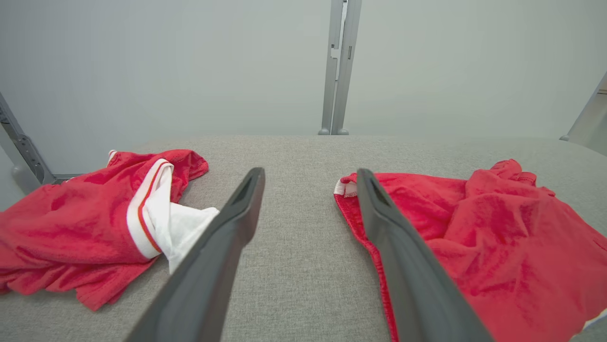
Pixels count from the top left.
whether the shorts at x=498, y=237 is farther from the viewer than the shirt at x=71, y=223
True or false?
true
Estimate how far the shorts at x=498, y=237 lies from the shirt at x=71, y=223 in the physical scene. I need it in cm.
39.7 cm
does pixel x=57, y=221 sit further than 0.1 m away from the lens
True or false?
true
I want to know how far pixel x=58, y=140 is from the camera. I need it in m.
Somewhere near 0.740 m.
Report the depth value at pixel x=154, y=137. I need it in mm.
Its depth is about 764 mm.
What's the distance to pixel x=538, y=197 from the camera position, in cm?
23.8 cm or so.
